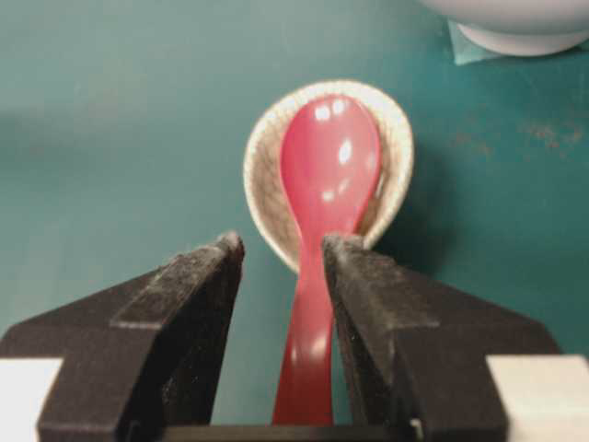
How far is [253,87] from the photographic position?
0.995 ft

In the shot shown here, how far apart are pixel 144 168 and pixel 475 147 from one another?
14.9 centimetres

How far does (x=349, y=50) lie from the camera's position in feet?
1.008

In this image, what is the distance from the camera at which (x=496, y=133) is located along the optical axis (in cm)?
25.5

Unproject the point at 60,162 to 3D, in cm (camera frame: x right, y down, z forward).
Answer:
(-11.4, -3.3, 29.4)

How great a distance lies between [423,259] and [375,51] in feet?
0.422

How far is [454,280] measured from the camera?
217 millimetres

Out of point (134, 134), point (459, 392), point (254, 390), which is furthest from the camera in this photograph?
point (134, 134)

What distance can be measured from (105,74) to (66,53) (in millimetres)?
39

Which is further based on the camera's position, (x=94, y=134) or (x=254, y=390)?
(x=94, y=134)

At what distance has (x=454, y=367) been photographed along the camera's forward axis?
0.079 m

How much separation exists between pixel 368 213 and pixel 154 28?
20.4 cm

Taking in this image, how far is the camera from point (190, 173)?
0.274 m

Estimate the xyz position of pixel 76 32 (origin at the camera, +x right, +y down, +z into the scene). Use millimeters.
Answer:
(-131, -120, 365)

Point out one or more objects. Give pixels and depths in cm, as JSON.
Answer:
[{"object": "spoon", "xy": [317, 276], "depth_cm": 18.6}]

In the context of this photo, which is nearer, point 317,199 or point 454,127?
point 317,199

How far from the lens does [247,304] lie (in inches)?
8.90

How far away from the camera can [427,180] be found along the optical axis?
247mm
